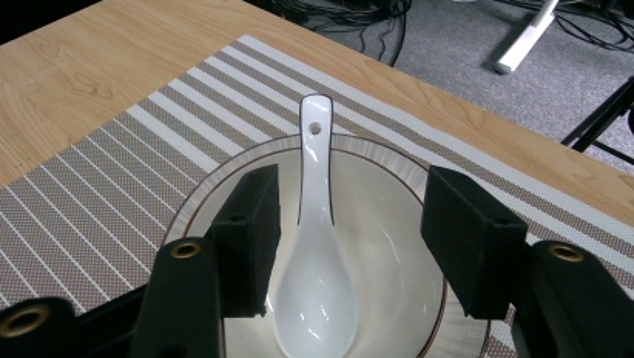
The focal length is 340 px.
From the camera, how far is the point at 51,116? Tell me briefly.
From the viewpoint of this photo, the point at 51,116 is 29.3 cm away.
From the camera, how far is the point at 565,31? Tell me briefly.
From the viewpoint of this photo, the point at 565,31 is 141.2 cm away.
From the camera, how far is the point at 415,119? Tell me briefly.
From the viewpoint of this photo, the point at 415,119 is 28.9 cm away.
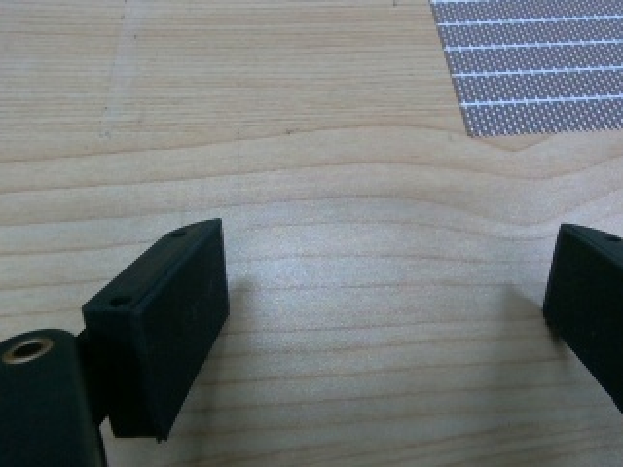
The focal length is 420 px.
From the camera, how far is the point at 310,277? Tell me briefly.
From the viewpoint of this photo, the point at 310,277 is 11.1 cm away.
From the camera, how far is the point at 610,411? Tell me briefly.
From the viewpoint of this photo, the point at 610,411 is 9.1 cm away.
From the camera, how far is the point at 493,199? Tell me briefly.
From the viewpoint of this photo, the point at 493,199 is 11.6 cm away.
